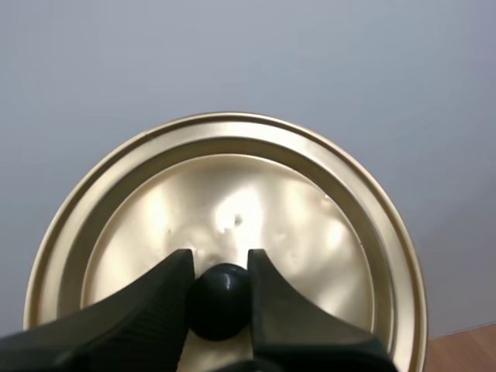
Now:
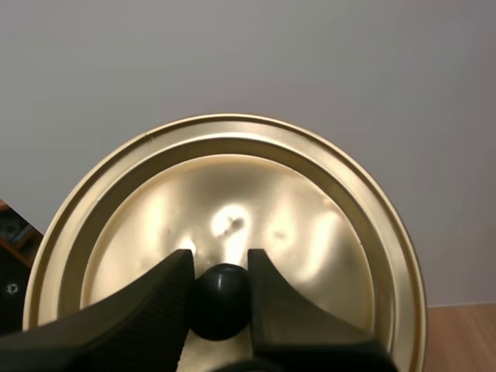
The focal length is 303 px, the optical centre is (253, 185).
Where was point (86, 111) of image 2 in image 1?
[33, 218]
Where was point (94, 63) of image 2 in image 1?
[46, 183]
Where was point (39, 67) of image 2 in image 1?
out of view
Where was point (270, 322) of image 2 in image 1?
on the gripper
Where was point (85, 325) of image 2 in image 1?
on the gripper
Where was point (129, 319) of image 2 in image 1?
on the gripper
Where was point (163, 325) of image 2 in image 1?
on the gripper
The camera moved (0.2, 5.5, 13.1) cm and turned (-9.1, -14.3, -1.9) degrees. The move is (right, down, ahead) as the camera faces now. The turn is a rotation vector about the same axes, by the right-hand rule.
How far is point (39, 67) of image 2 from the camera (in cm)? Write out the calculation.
Same point in image 1: out of view, so can't triangulate
Estimated depth ≈ 33.8 cm
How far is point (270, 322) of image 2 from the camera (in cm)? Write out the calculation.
Same point in image 1: it moves with the camera, so can't triangulate
Estimated depth ≈ 6.3 cm
